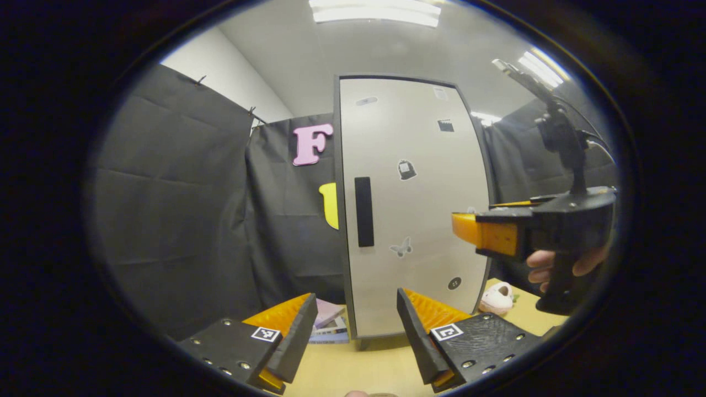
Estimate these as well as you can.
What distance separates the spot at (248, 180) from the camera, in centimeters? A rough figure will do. 109 centimeters
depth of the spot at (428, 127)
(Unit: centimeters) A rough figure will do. 39 centimeters
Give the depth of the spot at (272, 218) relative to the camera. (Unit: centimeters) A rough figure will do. 104 centimeters
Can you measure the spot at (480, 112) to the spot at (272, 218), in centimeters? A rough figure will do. 383 centimeters
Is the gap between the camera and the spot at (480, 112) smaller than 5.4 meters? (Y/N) Y
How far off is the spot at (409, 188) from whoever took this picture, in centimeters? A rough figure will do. 38 centimeters
